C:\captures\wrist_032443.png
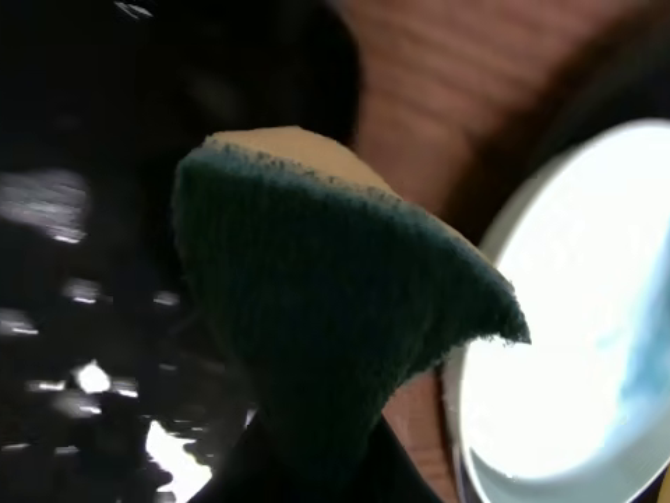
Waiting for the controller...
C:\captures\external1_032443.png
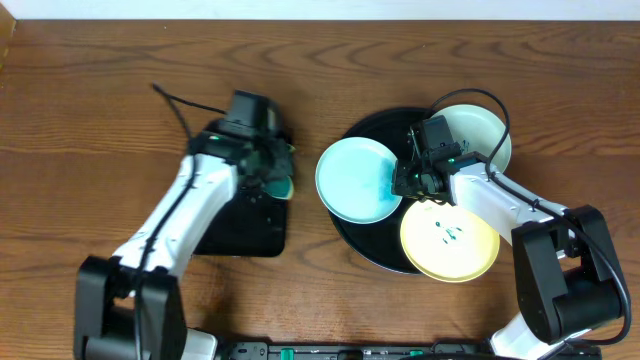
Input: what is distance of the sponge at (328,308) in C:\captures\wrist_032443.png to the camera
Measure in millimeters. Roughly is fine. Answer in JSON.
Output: {"answer_mm": 68}
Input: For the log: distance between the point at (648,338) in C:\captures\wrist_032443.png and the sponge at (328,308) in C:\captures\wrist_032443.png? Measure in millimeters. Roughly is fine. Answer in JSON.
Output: {"answer_mm": 253}
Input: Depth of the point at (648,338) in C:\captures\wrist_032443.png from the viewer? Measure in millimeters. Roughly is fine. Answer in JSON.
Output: {"answer_mm": 250}
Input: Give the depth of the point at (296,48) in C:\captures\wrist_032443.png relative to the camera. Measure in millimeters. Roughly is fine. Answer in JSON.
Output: {"answer_mm": 170}
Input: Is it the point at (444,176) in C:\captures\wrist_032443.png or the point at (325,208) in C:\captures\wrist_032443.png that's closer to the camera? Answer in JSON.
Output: {"answer": "point at (325,208) in C:\\captures\\wrist_032443.png"}
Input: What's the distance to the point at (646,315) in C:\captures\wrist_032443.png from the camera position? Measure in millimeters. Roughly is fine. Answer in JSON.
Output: {"answer_mm": 247}
